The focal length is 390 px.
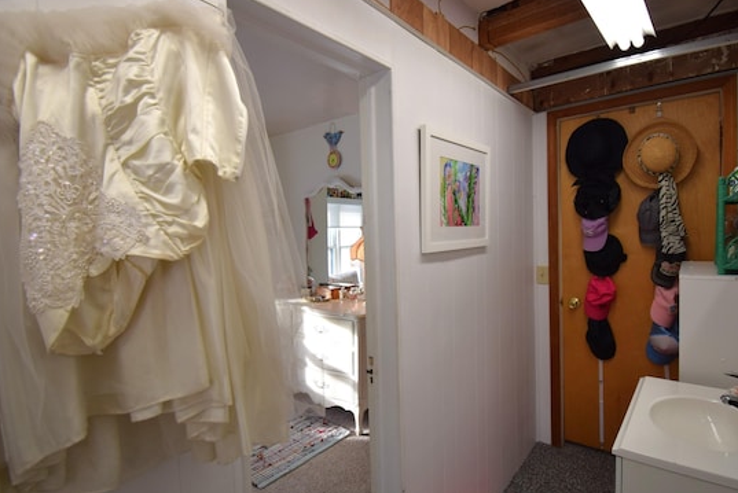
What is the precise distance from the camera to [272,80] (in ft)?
8.28

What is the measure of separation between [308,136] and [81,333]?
3310 mm

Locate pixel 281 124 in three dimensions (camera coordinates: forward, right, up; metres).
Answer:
(3.53, -0.77, 1.08)

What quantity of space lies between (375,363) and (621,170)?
1.85 meters

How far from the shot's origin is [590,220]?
226cm

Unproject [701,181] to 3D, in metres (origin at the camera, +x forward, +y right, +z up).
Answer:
(1.97, 1.76, 0.34)

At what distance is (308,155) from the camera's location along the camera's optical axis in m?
3.67

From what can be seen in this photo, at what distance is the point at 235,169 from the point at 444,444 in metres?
1.47

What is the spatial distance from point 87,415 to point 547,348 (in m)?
2.51

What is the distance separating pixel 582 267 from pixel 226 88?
7.72 feet

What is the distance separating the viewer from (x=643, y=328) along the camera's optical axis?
216 centimetres

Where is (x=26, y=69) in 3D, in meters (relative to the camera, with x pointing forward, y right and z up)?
(0.55, -0.45, 0.23)

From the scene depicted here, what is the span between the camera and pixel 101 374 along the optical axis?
603 mm

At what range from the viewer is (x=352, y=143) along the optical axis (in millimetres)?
3313

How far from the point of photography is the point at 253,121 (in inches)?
26.8

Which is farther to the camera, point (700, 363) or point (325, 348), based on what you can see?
point (325, 348)

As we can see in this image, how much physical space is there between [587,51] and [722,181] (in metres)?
1.21

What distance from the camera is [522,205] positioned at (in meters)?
2.33

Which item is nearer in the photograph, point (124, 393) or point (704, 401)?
point (124, 393)

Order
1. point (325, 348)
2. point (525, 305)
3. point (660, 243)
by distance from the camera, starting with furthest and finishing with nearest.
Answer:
point (325, 348)
point (525, 305)
point (660, 243)

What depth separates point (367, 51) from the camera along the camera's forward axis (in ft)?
4.13

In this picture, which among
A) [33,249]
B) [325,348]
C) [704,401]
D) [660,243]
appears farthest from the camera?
[325,348]
